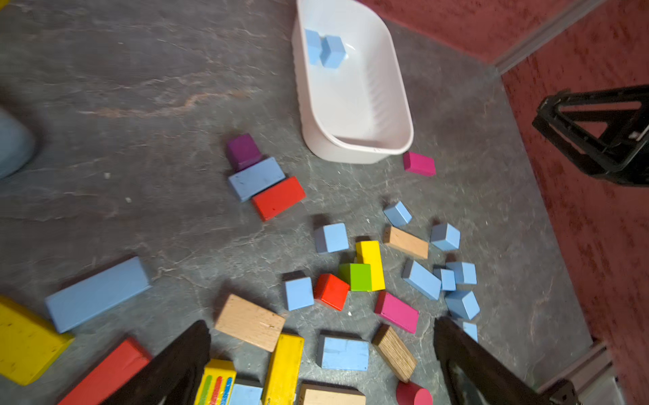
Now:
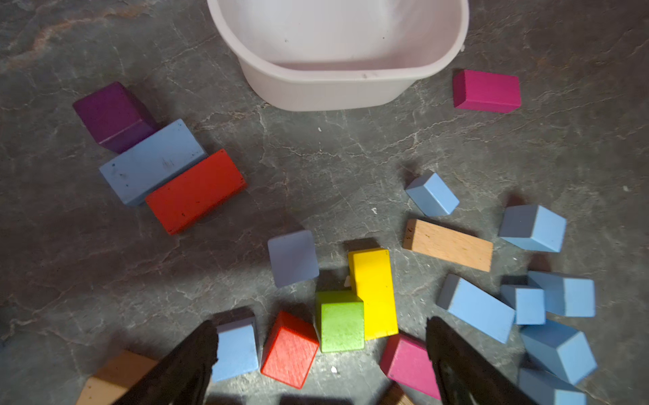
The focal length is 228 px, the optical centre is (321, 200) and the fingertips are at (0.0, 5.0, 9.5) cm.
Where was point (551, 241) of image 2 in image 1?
[454, 242]
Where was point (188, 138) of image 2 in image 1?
[277, 167]
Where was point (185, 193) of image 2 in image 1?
[275, 197]
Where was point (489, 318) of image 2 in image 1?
[429, 284]
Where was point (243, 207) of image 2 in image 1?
[299, 211]
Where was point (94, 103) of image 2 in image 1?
[237, 142]
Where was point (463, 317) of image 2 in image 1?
[416, 286]
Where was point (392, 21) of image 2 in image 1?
[373, 122]
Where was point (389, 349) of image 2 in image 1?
[380, 300]
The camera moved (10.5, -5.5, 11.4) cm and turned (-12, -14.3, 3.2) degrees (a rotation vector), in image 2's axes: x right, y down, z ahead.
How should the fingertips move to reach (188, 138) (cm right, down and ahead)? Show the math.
In image 1: (277, 167)
Lens distortion: small
With the camera's turn undone = (277, 167) rotated by (12, 14.3, -3.2) degrees = (331, 118)
Disparity in x = 331 - 188 = 143 px
Pixels from centre = 331 - 321 = 10 px
Depth = (focal length * move right - pixels from centre * move ahead) / disparity = (228 * 10.5 - 10 * 11.4) / 143 = (2394 - 114) / 143 = 2280 / 143 = 15.9 cm
Right of the camera: about -9.3 cm
Down from the camera: about -4.1 cm
Offset = (right, down, depth) - fingertips = (-9.3, -4.1, 15.9) - (0.0, 5.0, 9.5) = (-9.3, -9.1, 6.4) cm
Between the fingers? no
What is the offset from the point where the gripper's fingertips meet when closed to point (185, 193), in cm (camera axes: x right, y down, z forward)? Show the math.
In image 1: (275, 197)
Lens distortion: small
With the camera's turn undone = (275, 197) rotated by (12, 14.3, -3.2) degrees = (331, 150)
Disparity in x = 331 - 185 = 146 px
Pixels from centre = 331 - 321 = 10 px
Depth = (focal length * move right - pixels from centre * move ahead) / disparity = (228 * 10.5 - 10 * 11.4) / 146 = (2394 - 114) / 146 = 2280 / 146 = 15.6 cm
Right of the camera = (x - centre x) * depth / focal length = (185 - 321) * 15.6 / 228 = -9.3 cm
Down from the camera = (y - centre y) * depth / focal length = (193 - 200) * 15.6 / 228 = -0.5 cm
Offset = (right, down, depth) - fingertips = (-9.3, -0.5, 15.6) - (0.0, 5.0, 9.5) = (-9.3, -5.5, 6.1) cm
Between the fingers? no
